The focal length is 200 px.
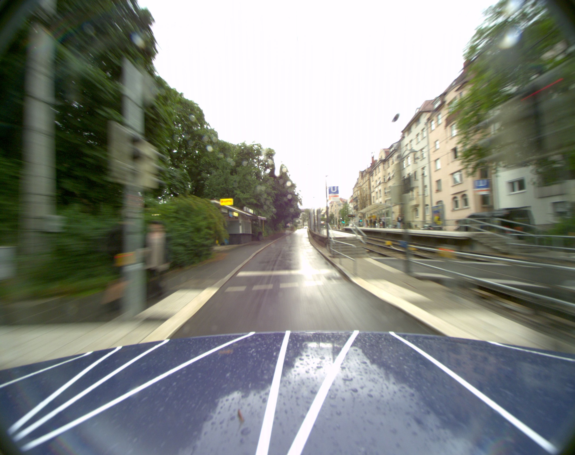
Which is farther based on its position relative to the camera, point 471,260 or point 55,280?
point 471,260

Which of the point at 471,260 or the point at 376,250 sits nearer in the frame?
the point at 471,260

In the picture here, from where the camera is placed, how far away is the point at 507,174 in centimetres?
262

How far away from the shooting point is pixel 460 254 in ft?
37.5

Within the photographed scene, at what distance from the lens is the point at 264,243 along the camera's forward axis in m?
19.5

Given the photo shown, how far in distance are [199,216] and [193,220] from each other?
71 centimetres

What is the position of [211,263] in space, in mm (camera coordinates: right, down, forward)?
(-3589, 1564, 9429)

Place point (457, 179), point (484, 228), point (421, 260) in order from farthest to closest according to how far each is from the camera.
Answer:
point (457, 179), point (484, 228), point (421, 260)

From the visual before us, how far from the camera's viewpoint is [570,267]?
7.56 metres

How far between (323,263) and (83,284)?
8346 millimetres

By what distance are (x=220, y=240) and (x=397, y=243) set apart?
1665 cm

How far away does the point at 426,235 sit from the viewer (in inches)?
620

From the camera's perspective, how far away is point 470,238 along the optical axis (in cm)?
1220

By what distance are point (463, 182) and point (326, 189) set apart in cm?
2432

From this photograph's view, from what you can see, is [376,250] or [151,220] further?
[376,250]

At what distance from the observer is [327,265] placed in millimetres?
9220

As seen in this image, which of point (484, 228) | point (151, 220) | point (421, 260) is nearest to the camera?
point (151, 220)

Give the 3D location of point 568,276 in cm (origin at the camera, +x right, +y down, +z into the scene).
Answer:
(853, 142, 616)

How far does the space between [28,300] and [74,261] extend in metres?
1.01

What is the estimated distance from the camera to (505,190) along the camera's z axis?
20834 millimetres

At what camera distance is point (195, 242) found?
8280 mm

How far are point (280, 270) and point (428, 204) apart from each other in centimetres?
3631

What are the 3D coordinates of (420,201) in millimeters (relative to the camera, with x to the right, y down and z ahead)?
(24010, -5165, 36739)
